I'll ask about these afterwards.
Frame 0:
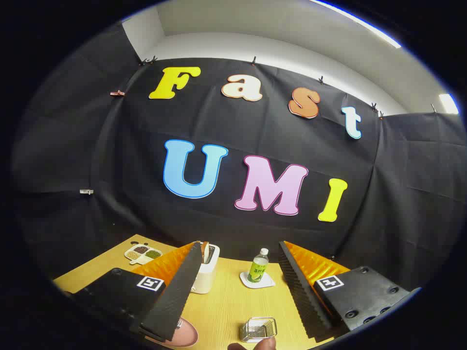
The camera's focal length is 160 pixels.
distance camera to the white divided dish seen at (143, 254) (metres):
0.575
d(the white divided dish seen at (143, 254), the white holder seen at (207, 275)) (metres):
0.398
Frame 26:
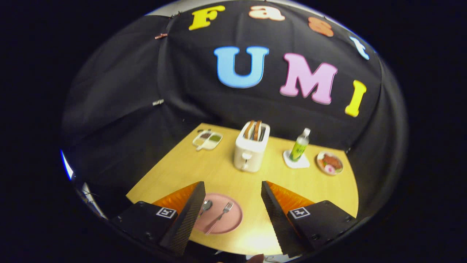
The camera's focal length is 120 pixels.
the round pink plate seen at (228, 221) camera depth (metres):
0.308
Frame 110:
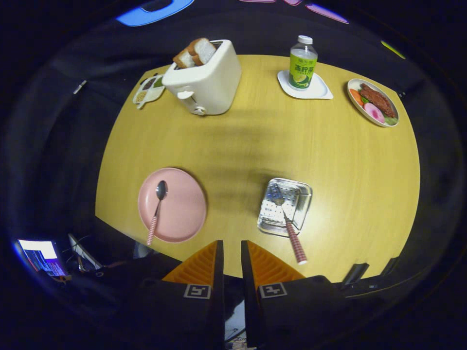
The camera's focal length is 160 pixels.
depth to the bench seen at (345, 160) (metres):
0.299
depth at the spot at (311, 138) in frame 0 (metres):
0.797
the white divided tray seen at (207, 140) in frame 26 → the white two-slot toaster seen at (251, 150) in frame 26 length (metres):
0.376
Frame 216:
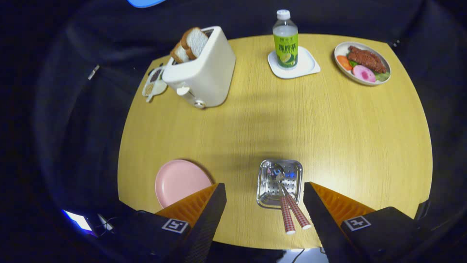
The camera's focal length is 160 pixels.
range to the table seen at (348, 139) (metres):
0.293
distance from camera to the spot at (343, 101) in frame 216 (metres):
0.323
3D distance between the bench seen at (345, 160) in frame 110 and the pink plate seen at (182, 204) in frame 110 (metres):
0.408
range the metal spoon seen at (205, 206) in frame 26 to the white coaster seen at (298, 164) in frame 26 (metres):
0.500
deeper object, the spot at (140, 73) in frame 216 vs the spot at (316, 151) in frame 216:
spot at (140, 73) in frame 216
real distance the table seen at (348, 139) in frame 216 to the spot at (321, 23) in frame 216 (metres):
0.533
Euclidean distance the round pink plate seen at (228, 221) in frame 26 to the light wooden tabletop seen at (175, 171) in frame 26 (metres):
0.358
